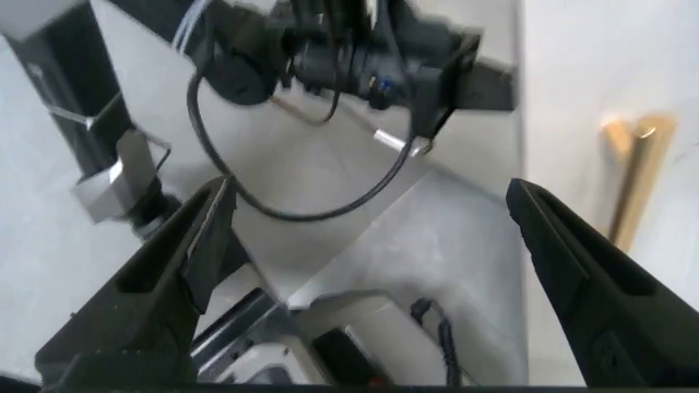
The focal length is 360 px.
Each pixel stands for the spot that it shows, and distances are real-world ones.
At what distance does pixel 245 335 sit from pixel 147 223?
20.9 cm

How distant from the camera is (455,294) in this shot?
33.93 inches

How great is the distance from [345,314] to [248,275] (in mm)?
243

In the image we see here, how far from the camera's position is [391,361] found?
1.961 feet

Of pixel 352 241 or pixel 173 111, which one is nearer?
pixel 173 111

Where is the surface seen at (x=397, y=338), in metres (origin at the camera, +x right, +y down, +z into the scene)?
(0.084, 0.250, 0.618)

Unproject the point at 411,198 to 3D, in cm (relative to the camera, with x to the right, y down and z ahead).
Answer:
(19.0, 0.9, 108.6)

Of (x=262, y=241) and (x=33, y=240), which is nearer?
(x=33, y=240)

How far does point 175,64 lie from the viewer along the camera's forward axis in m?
0.633

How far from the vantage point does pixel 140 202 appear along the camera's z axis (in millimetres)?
465

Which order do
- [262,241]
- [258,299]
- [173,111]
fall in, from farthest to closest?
[262,241] → [173,111] → [258,299]

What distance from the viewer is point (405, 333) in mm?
620

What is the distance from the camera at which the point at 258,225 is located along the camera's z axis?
87.4cm

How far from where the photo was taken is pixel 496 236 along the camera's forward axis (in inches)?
35.81

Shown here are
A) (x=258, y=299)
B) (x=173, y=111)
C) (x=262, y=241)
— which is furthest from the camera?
(x=262, y=241)

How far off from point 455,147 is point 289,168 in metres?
0.409

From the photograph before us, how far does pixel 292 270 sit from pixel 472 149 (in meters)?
0.577

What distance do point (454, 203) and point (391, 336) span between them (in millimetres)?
505

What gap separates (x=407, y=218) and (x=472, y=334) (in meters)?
0.367

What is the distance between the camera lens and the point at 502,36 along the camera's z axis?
533mm

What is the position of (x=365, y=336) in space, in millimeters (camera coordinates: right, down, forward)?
(30, 252, 635)

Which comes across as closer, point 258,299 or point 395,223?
point 258,299

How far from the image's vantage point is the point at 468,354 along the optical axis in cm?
77.0
